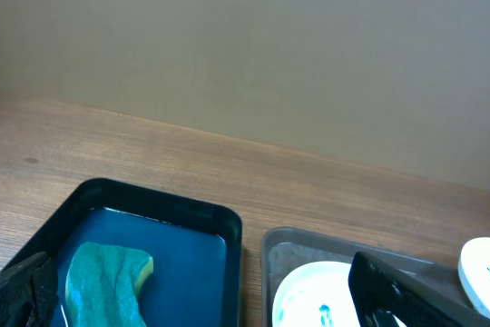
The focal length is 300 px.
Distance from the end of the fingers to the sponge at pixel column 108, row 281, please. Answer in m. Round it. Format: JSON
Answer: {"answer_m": 0.17}
